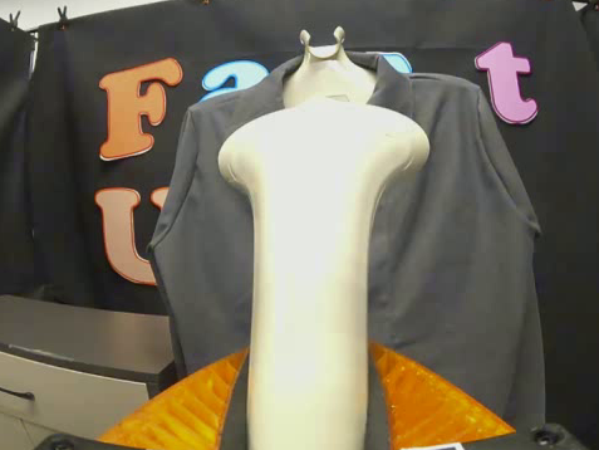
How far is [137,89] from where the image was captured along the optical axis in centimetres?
110.6

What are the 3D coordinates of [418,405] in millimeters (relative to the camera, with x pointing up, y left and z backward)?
(-58, -32, -100)

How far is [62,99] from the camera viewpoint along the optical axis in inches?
44.10

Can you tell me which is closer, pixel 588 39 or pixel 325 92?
pixel 325 92

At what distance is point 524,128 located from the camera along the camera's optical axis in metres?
1.023

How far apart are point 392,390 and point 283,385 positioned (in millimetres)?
33

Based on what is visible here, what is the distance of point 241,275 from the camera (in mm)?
447

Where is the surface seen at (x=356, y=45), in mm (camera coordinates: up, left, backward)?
(583, -163, -1064)

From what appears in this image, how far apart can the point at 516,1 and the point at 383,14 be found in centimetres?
50.7

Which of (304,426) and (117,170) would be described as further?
(117,170)

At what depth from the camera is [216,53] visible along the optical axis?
110.3 centimetres

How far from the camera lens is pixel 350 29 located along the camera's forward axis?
1.071 meters

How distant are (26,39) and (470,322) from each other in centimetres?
157.4

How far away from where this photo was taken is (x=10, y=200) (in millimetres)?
1027

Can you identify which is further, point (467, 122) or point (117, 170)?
point (117, 170)

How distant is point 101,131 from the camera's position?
43.55 inches

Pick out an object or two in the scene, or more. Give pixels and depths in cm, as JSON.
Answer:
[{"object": "pale mannequin bust", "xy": [324, 74], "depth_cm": 49.4}, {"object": "cream-white garment steamer", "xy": [310, 313], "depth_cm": 11.5}, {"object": "low cabinet", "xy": [44, 376], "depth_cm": 44.5}, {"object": "dark grey sleeveless garment", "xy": [458, 250], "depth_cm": 42.2}]

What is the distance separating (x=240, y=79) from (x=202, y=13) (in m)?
0.331
